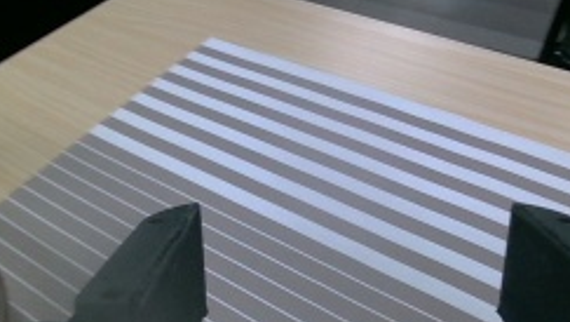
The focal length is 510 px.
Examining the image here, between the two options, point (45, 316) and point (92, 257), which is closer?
point (45, 316)

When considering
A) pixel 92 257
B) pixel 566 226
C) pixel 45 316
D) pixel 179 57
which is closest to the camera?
pixel 566 226

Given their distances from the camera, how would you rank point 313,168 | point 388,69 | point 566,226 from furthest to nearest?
point 388,69, point 313,168, point 566,226

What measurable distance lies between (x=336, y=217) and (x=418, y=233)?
2.03 inches

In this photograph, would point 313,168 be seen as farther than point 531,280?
Yes

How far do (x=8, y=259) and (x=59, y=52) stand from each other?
9.31 inches

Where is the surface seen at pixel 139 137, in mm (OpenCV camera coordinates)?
(-109, -17, 390)

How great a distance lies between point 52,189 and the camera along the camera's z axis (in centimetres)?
35.9

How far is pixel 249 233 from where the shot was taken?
12.38 inches

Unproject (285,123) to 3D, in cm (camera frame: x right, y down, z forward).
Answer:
(0.1, -2.8, 38.7)

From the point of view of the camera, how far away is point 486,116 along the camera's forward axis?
37.3 cm

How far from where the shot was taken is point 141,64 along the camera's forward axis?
0.462 metres

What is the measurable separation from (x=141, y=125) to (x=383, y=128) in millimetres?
184

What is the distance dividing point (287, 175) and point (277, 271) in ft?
0.255

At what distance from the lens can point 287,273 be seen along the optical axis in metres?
0.291

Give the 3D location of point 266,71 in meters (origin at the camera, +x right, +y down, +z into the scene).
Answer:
(-0.015, -0.074, 0.437)

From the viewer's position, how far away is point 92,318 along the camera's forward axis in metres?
0.067

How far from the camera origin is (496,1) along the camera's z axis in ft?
5.812

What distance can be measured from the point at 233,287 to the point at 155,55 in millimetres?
263

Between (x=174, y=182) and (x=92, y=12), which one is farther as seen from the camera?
(x=92, y=12)

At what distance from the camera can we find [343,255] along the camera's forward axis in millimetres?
297

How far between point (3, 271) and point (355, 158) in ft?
0.768

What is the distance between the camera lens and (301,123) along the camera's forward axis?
38.6cm
